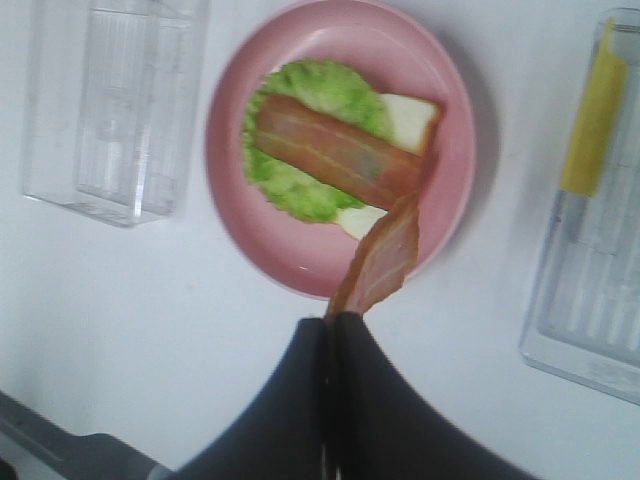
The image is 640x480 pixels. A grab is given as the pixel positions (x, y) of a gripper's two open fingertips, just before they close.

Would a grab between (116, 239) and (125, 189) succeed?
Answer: Yes

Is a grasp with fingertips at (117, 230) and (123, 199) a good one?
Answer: Yes

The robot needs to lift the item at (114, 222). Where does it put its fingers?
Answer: [[106, 230], [112, 192]]

